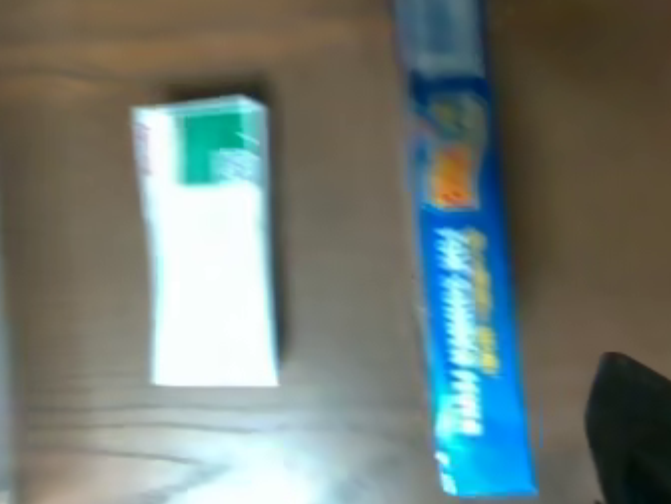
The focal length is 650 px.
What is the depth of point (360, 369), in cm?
28.7
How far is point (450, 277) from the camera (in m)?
0.186
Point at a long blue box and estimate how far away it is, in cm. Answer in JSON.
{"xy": [460, 199], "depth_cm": 18.7}
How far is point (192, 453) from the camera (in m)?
0.297
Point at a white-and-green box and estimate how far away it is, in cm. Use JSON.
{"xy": [210, 239], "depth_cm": 27.6}
